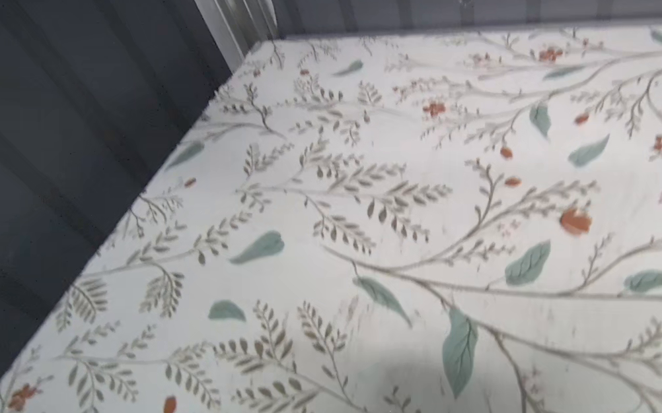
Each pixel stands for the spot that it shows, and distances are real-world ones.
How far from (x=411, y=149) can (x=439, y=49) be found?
0.107 meters

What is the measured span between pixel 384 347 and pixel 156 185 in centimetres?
20.8

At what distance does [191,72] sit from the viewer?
17.13 inches

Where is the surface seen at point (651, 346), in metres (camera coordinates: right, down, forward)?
(0.131, 0.054, 0.157)

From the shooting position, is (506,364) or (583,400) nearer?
(583,400)

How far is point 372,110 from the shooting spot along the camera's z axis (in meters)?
0.320

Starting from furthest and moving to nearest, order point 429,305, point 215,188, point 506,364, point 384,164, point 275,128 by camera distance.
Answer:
1. point 275,128
2. point 215,188
3. point 384,164
4. point 429,305
5. point 506,364

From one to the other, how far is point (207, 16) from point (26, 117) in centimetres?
18.6

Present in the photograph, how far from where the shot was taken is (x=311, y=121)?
0.334 meters

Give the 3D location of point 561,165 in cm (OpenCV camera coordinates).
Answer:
(13.1, -2.2, 23.4)

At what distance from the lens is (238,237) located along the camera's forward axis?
0.279 meters

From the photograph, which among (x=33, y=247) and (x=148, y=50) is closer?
(x=33, y=247)

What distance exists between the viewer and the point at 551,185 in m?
0.227

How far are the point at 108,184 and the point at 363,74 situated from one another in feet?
0.660

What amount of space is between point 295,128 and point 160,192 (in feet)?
0.322

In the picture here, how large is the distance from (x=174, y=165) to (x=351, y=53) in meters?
0.158

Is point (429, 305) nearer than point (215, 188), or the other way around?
point (429, 305)

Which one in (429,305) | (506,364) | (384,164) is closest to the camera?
(506,364)

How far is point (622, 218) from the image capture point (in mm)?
200

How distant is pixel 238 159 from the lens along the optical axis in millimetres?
329

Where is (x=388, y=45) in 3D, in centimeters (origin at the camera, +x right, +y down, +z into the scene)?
(5.0, -12.1, 37.2)

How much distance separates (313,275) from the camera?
241mm

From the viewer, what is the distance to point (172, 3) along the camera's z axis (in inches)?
16.42
